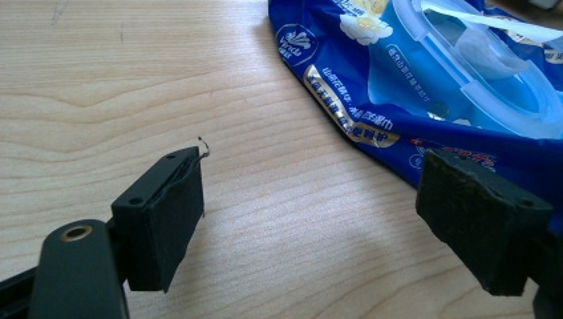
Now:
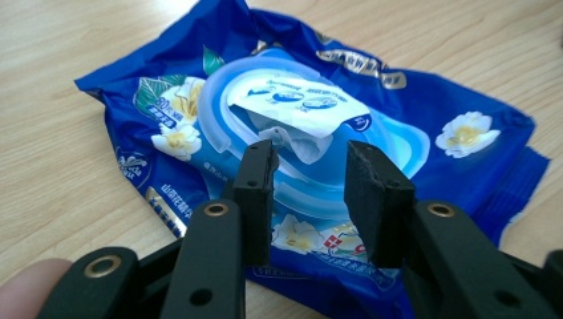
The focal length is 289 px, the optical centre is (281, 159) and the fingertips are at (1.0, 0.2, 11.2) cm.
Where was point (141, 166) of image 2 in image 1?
[302, 48]
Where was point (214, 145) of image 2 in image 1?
[410, 33]
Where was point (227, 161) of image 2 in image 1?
[414, 52]
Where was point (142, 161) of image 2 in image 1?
[307, 43]
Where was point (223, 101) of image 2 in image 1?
[415, 5]
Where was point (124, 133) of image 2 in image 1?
[308, 8]
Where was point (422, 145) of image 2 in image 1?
out of view
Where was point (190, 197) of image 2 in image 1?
[349, 85]
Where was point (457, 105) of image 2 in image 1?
out of view
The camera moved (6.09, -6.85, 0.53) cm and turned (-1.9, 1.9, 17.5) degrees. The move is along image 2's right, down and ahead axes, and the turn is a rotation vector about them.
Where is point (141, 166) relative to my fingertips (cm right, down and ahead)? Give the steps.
Same point in image 1: (302, 48)
Lens distortion: small
Corrected for the turn = (302, 48) rotated by (1.9, -1.9, -17.5) degrees = (256, 37)
Shift in y = 37 − 166 = -129 px
Pixels from centre = 37 − 159 = -122 px
Depth = (focal length × move down − pixels from centre × move ahead) / shift = (289 × (-6.85) − (-122) × 0.53) / (-129) = (-1979.65 − (-64.66)) / (-129) = -1914.99 / (-129) = 14.8 cm
Right of the camera = (x − centre x) × depth / focal length = (141 − 281) × 14.8 / 289 = -7.2 cm
Down from the camera = (y − centre y) × depth / focal length = (166 − 159) × 14.8 / 289 = 0.4 cm
From the fingertips = (right, down, depth) − fingertips = (-7.2, 0.4, 14.8) − (1.0, 0.2, 11.2) = (-8.2, 0.2, 3.6) cm
Between the fingers? no
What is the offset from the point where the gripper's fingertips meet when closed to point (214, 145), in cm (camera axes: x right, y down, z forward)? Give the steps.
Same point in image 1: (410, 33)
Lens distortion: small
Corrected for the turn = (410, 33) rotated by (1.9, -1.9, -17.5) degrees = (356, -9)
Shift in y = -9 − 145 = -154 px
Pixels from centre = -9 − 159 = -168 px
Depth = (focal length × move down − pixels from centre × move ahead) / shift = (289 × (-6.85) − (-168) × 0.53) / (-154) = (-1979.65 − (-89.04)) / (-154) = -1890.61 / (-154) = 12.3 cm
Right of the camera = (x − centre x) × depth / focal length = (214 − 281) × 12.3 / 289 = -2.9 cm
Down from the camera = (y − centre y) × depth / focal length = (145 − 159) × 12.3 / 289 = -0.6 cm
From the fingertips = (right, down, depth) − fingertips = (-2.9, -0.6, 12.3) − (1.0, 0.2, 11.2) = (-3.9, -0.8, 1.1) cm
Between the fingers? maybe
